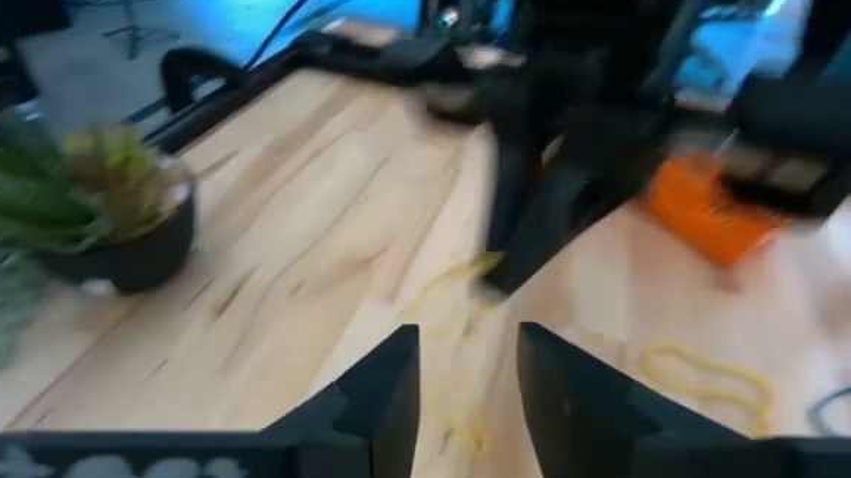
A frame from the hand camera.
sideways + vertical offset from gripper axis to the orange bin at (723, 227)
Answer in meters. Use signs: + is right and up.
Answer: (+0.22, -0.05)
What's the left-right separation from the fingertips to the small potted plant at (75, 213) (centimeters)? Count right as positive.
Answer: -19
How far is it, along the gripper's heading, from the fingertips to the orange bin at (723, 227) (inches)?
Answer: 10
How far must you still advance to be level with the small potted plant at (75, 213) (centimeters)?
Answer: 14
